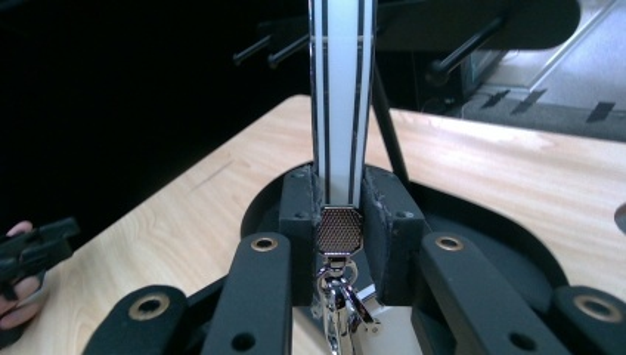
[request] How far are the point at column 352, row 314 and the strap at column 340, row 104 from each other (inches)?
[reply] 2.4 in
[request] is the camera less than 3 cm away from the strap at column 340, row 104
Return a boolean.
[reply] false
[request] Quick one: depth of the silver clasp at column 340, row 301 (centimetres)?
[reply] 9.5 cm
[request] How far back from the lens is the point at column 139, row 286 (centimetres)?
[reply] 37.3 cm
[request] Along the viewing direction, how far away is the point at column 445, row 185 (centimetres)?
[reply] 32.1 cm
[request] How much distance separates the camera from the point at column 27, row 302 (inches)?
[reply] 15.4 in
